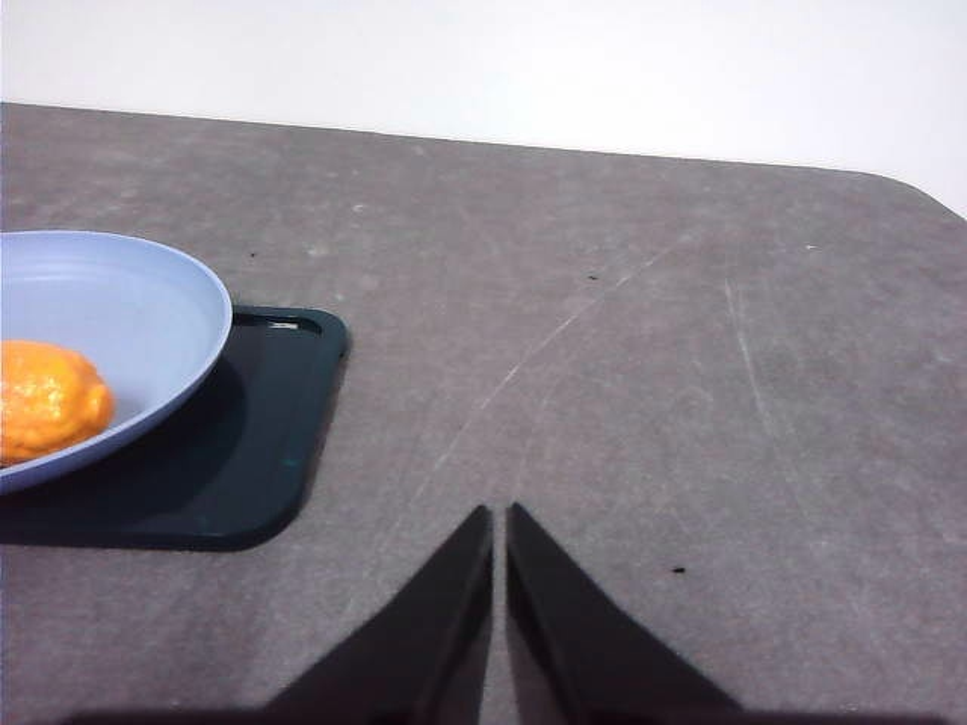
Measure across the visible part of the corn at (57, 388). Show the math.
Real size: about 4.1 cm
Opposite edges: (57, 346), (57, 450)
Size in pixels = 450 - 346 = 104 px
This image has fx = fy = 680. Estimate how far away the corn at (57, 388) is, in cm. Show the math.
Distance from the camera = focal length * real size / size in pixels = 680 * 4.1 / 104 = 26.8 cm
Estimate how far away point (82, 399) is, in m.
0.255
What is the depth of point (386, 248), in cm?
46.9
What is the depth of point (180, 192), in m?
0.517
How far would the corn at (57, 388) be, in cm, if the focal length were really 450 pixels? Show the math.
Distance from the camera = focal length * real size / size in pixels = 450 * 4.1 / 104 = 17.7 cm
